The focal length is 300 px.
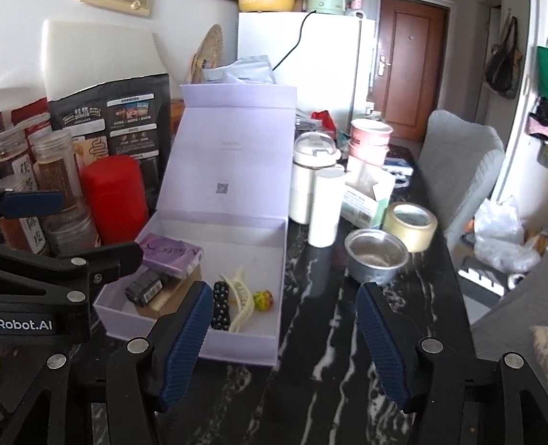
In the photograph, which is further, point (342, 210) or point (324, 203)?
point (342, 210)

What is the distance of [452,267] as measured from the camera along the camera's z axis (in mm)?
463

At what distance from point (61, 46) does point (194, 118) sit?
326 mm

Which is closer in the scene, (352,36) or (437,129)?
(437,129)

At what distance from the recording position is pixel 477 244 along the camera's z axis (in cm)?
153.7

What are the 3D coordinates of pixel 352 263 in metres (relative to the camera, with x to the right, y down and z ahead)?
(0.113, 0.061, 0.418)

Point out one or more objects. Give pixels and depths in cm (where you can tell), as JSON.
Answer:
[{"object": "small yellow-green ball", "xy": [263, 299], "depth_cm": 37.0}, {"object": "dotted black hair tie", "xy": [220, 305]}, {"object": "open lilac box", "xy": [243, 349], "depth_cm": 30.1}, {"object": "purple flat case", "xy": [171, 252], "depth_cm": 35.9}]

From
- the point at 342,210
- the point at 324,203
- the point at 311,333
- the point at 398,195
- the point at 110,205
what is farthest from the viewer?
the point at 398,195

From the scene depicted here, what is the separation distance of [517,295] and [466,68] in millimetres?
3006

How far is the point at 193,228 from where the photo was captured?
19.26 inches

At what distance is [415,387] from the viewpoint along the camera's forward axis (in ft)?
0.208

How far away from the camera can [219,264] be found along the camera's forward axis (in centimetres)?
45.7

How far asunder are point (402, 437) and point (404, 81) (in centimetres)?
395.4

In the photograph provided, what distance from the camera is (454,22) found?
2.456 m

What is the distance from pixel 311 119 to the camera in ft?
2.825

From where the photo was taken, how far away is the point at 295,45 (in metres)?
0.916

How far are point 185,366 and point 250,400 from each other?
243 millimetres

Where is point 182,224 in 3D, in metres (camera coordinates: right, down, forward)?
(-0.156, 0.004, 0.487)
